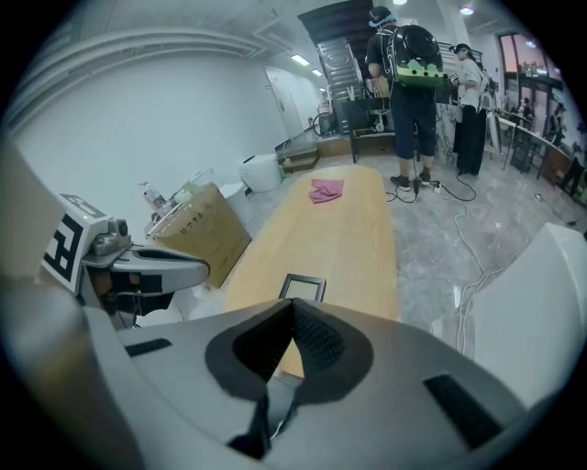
Which one is more in the foreground, the flat rectangle at x=302, y=286 or the table at x=358, y=229?

The flat rectangle.

Distance from the flat rectangle at x=302, y=286 to the table at x=358, y=229?

Approximately 0.252 m.

How far back from the lens is pixel x=287, y=360?

Approximately 0.239 m.

Of pixel x=314, y=151 and pixel x=212, y=269, which has the smaller depth?

Pixel x=212, y=269.

Nearer to camera: pixel x=354, y=168, or pixel x=393, y=153?

Pixel x=354, y=168.

Range to pixel x=221, y=141?

Approximately 1.659 m.

